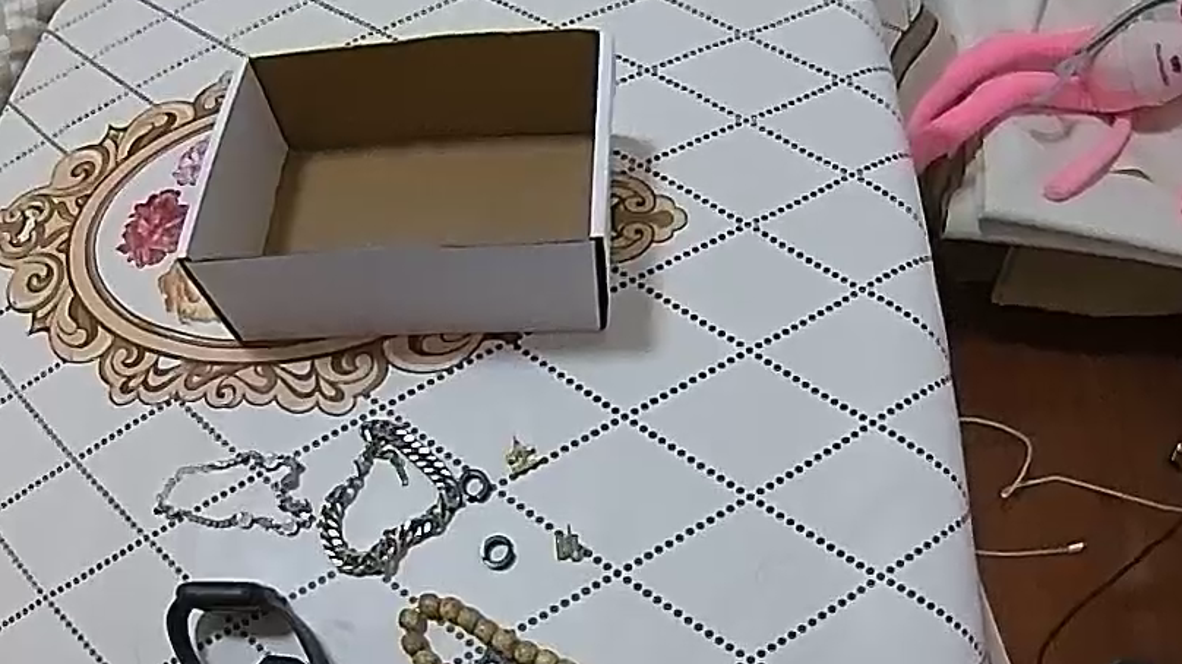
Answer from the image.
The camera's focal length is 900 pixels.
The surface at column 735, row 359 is 0.0 cm above the tabletop.
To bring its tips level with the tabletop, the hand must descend 22.2 cm.
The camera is 35.5 cm above the tabletop.
